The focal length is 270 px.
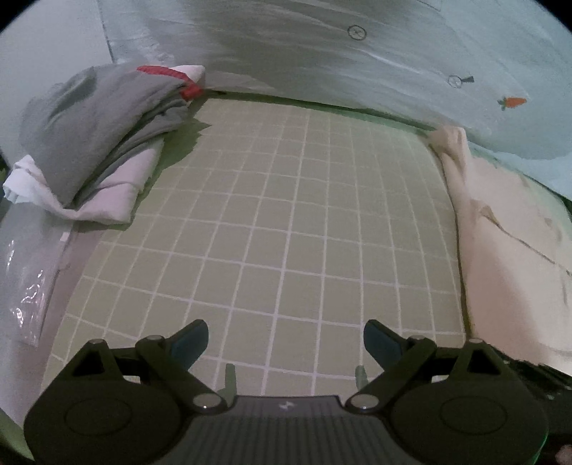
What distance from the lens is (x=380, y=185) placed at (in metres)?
0.337

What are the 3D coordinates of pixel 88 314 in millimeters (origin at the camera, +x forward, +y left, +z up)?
(201, 191, -60)

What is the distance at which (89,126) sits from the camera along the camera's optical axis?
25.2 cm

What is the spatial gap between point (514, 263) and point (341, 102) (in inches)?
16.20

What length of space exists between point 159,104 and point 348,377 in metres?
0.387

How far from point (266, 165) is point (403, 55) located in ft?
0.991

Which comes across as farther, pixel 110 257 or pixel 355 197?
pixel 355 197

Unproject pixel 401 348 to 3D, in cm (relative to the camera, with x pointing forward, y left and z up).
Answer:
(9.2, -4.5, -3.7)

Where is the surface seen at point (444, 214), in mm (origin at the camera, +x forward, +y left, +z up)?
(316, -215, 52)

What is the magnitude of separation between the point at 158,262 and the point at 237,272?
0.081 meters

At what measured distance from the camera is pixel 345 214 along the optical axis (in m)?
0.298

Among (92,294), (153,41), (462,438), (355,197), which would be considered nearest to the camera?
(462,438)

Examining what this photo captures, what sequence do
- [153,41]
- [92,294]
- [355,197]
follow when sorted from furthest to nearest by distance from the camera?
1. [153,41]
2. [355,197]
3. [92,294]

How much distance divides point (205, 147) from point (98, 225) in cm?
19.1

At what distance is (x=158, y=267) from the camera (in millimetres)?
241

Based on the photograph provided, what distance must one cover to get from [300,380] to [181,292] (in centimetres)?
12.8

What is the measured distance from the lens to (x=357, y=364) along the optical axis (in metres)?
0.200

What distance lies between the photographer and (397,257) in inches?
10.51

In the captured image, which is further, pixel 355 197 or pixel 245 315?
pixel 355 197

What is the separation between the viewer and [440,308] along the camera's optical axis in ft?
0.765

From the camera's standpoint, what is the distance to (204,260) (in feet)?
0.818

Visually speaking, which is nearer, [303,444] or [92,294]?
[303,444]

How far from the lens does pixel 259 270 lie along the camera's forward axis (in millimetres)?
247
